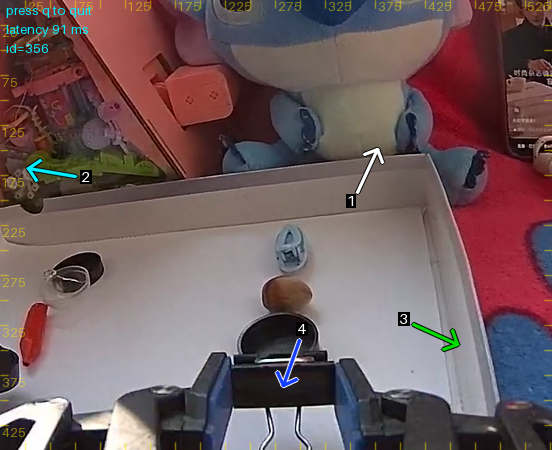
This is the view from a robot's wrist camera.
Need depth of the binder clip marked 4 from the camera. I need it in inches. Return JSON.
{"estimate_in": 5}
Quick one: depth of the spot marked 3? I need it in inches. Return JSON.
{"estimate_in": 7}
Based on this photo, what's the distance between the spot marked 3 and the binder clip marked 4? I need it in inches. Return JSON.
{"estimate_in": 3}
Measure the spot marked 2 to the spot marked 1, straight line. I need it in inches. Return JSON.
{"estimate_in": 9}
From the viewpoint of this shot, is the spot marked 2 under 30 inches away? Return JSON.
{"estimate": true}
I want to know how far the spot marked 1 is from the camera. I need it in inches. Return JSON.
{"estimate_in": 12}
